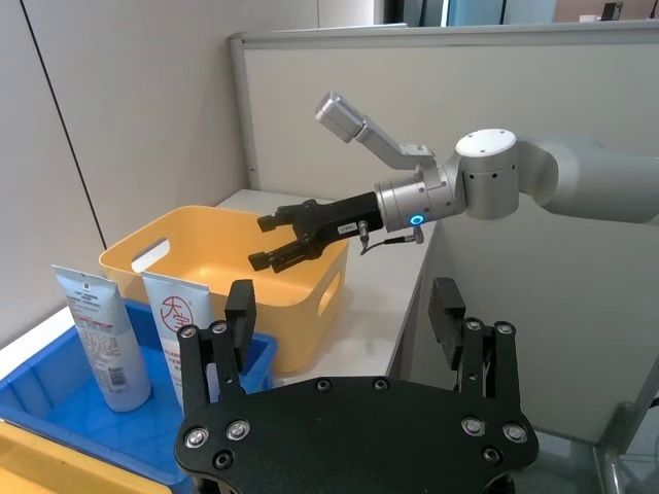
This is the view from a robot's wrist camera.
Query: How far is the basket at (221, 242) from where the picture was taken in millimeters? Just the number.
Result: 621
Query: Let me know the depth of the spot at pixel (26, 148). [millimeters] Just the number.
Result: 490
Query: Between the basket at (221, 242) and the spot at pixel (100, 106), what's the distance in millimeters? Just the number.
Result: 261
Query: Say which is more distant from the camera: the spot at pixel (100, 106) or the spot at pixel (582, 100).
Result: spot at pixel (582, 100)
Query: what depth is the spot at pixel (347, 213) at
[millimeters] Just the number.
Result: 432
